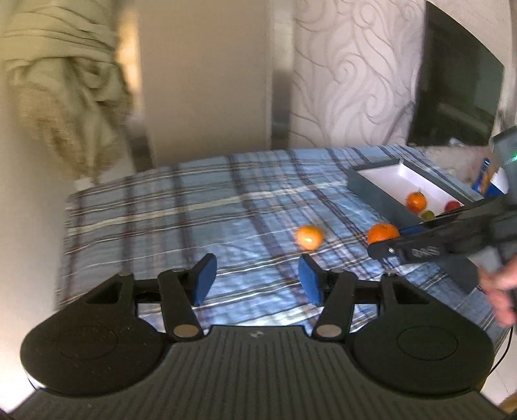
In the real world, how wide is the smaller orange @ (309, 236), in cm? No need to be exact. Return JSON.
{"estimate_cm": 3}
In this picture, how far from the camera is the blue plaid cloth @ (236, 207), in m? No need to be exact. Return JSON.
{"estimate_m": 0.38}
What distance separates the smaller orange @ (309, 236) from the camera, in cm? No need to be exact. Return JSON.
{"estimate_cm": 29}
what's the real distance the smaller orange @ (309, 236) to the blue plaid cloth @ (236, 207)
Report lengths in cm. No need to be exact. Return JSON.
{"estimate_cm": 13}
